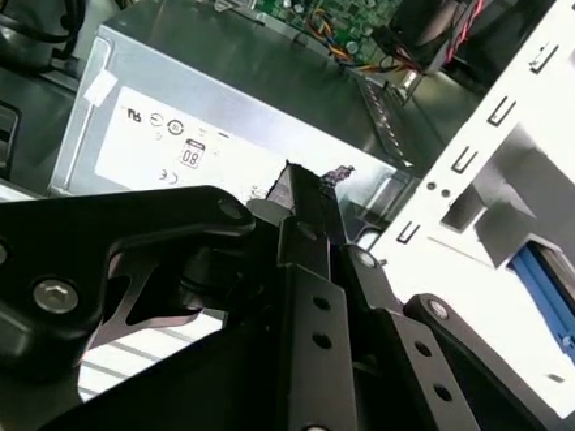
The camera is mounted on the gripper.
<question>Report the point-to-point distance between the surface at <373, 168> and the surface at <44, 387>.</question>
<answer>approximately 171 millimeters</answer>
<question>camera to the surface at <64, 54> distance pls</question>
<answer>approximately 338 millimeters</answer>
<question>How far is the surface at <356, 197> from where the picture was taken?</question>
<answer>approximately 226 millimeters</answer>
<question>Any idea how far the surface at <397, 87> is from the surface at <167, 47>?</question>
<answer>approximately 170 millimeters</answer>
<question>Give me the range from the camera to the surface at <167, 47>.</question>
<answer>approximately 204 millimeters</answer>
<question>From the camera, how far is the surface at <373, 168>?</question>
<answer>approximately 220 millimeters</answer>
